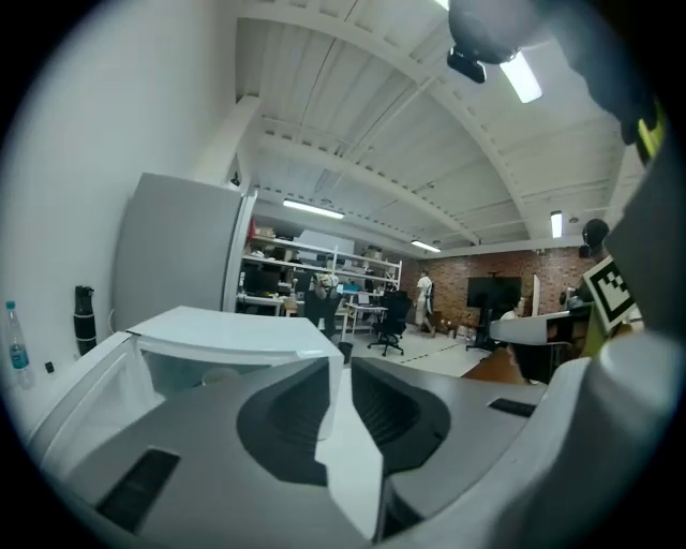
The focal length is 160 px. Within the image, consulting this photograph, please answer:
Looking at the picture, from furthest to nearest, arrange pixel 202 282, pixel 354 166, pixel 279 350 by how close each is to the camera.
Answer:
pixel 354 166
pixel 202 282
pixel 279 350

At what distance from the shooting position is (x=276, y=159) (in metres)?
2.149

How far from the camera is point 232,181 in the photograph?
71.6 centimetres

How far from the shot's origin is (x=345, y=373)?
66.7cm

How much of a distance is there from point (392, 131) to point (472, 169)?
48.78 inches

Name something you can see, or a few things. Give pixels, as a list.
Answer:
- microwave (232, 328)

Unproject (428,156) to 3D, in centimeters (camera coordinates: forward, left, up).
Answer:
(168.4, -108.9, 153.5)

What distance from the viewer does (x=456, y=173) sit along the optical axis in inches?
72.02

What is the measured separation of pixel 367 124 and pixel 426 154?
847mm

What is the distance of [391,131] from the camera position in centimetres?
145.2

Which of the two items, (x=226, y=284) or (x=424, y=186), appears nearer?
(x=226, y=284)

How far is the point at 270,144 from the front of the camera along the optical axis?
1.683 metres

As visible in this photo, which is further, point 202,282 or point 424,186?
point 424,186

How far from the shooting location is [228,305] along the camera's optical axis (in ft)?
1.876

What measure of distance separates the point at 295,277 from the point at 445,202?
3097 millimetres

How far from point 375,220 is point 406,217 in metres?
0.850

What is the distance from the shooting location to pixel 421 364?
2.331 metres

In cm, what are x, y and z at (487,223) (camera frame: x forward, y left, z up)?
(286.2, -321.8, 114.8)
